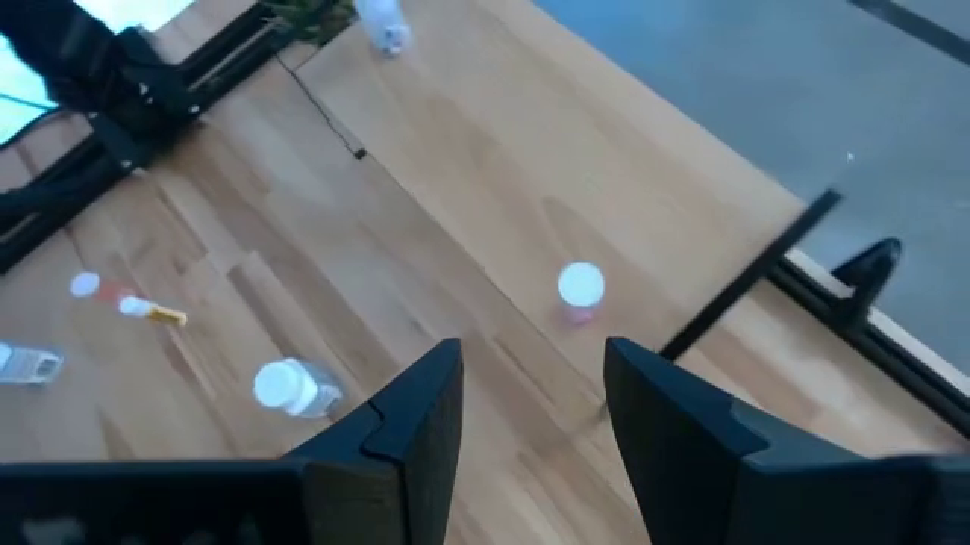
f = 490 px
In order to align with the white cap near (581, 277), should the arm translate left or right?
right

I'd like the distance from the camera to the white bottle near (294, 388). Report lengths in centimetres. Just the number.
42.6

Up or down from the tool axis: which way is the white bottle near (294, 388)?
down

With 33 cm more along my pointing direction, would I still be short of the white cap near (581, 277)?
No.

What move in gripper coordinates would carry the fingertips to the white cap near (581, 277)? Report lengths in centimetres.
3.9 to the right, 4.7 down, 17.3 forward

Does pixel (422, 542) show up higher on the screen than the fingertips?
No.

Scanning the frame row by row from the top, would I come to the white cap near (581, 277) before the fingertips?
Yes.

